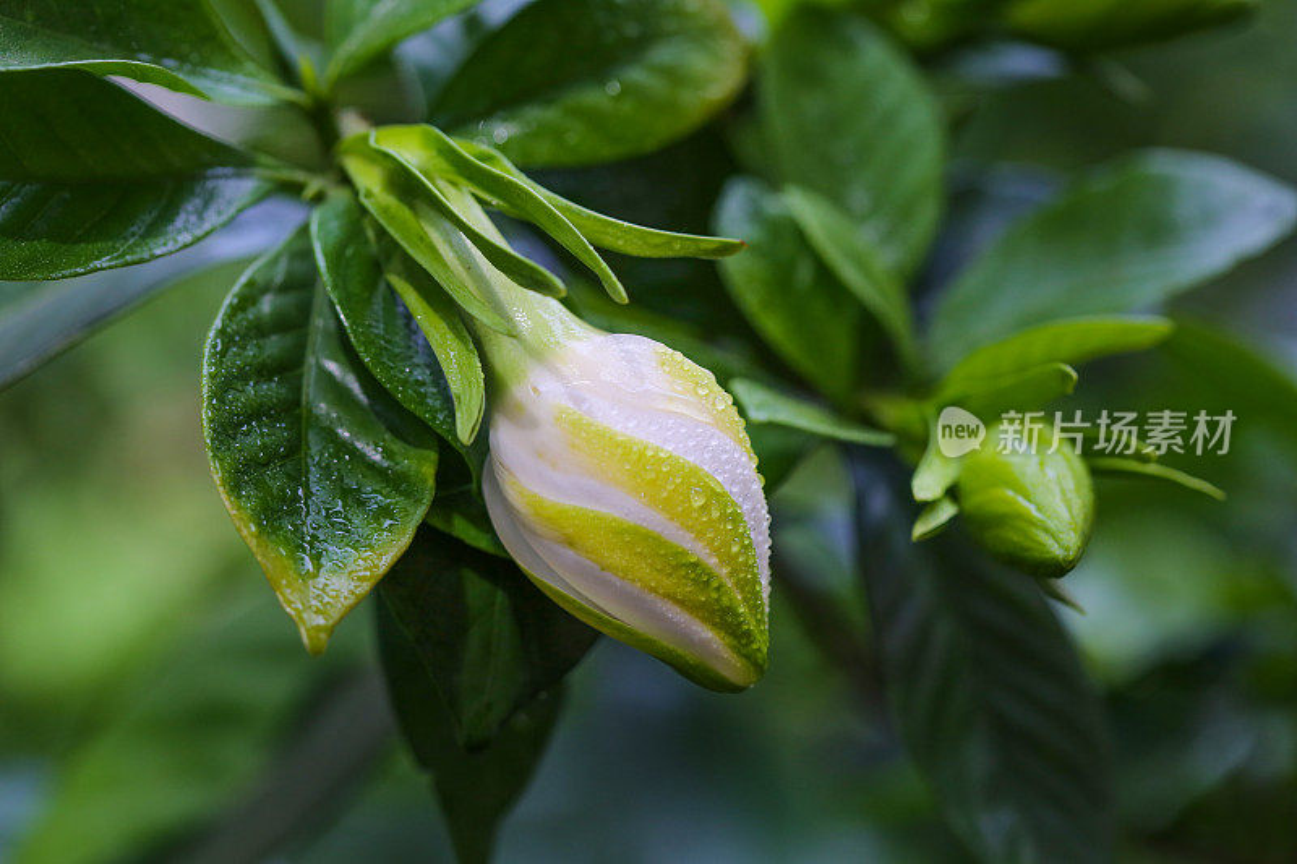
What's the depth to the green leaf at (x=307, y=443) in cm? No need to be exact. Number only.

15

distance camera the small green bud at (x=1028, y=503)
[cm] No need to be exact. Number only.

16

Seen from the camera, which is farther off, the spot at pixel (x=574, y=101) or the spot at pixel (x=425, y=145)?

spot at pixel (x=574, y=101)

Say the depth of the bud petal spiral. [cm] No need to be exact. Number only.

15

